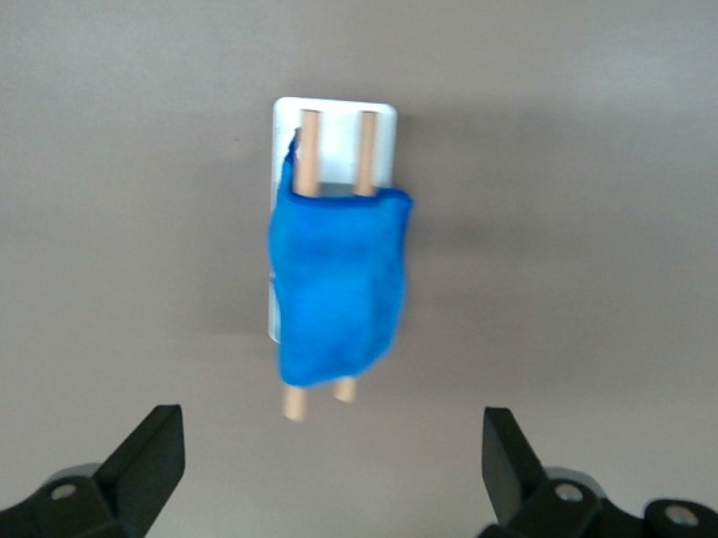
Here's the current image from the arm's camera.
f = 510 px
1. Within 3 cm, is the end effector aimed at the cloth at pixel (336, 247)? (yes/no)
no
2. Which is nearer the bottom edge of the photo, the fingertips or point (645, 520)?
Point (645, 520) is closer to the bottom edge than the fingertips.
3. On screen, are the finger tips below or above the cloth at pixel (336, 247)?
In the image, the finger tips are below the cloth at pixel (336, 247).
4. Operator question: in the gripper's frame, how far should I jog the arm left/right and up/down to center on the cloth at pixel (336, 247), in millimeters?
To center the cloth at pixel (336, 247) on the tool axis, the gripper moves 11 mm to the left and 43 mm up.
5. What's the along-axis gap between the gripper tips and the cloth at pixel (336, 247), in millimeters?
Along the gripper's pointing direction, the cloth at pixel (336, 247) lies ahead of the fingertips by 213 mm.
